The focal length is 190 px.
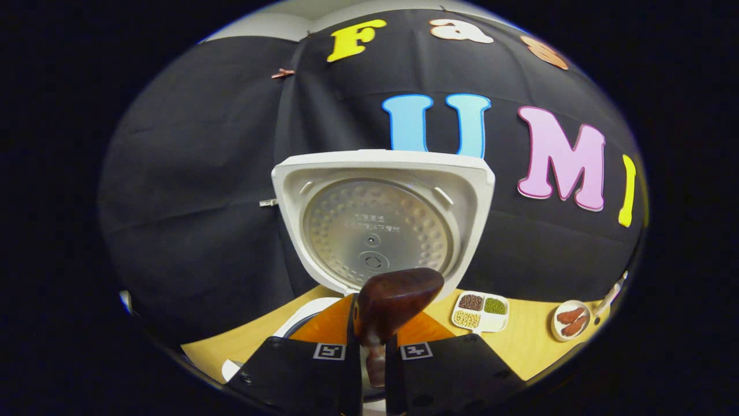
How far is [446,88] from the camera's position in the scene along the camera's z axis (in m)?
0.404

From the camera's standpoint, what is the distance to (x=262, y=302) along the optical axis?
2.298 feet

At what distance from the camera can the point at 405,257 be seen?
21.1cm

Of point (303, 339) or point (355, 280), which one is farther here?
point (355, 280)

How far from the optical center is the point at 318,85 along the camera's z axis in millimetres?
556

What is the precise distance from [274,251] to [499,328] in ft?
3.018

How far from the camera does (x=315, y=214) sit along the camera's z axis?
0.696ft

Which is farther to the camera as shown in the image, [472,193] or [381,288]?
[472,193]

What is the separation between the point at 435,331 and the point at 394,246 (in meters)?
0.133

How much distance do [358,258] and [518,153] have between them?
0.521 meters

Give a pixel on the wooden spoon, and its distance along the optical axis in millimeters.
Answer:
(398, 297), 65 millimeters

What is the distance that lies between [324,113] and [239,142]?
0.367 meters

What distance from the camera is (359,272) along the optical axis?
9.92 inches

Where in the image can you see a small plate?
(570, 321)

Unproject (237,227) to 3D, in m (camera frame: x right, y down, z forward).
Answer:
(-0.541, 0.071, 0.607)

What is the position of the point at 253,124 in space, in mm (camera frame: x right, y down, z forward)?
(-496, -420, 577)

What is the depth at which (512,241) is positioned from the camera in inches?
17.20

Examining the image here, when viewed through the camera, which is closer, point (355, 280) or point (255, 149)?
point (355, 280)

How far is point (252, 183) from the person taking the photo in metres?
0.643
